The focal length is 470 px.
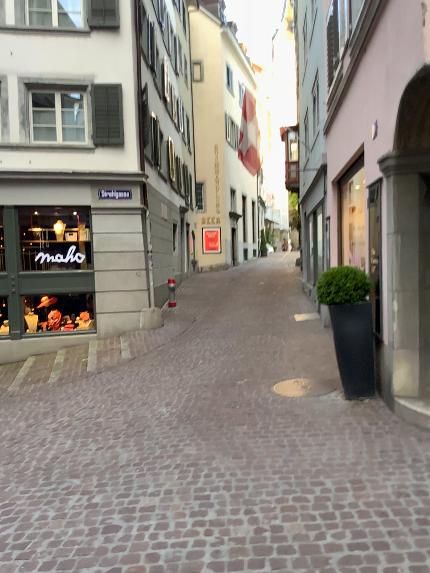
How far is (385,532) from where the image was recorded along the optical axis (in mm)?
2354

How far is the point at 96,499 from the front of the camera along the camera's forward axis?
3.05 m

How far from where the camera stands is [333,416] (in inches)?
165

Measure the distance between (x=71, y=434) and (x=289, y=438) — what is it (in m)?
2.03

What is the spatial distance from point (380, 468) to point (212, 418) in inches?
67.7

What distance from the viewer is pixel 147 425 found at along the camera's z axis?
442cm

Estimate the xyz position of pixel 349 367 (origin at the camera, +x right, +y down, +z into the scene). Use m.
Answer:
(1.36, 0.87, 4.75)

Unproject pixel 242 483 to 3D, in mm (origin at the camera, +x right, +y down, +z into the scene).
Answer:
(178, 1305, 3041)

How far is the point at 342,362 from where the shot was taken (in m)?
4.75

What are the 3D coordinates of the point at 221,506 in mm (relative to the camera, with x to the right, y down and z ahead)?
(45, 1322, 2775)

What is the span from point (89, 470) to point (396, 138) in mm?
3705

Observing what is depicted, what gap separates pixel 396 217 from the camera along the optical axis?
13.8ft

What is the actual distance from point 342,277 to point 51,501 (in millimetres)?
3308

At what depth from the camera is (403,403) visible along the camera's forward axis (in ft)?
13.5

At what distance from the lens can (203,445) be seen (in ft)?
12.4

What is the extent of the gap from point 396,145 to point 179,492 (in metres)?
3.31

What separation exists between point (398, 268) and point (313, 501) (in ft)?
7.59

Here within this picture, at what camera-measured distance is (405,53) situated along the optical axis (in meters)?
4.64
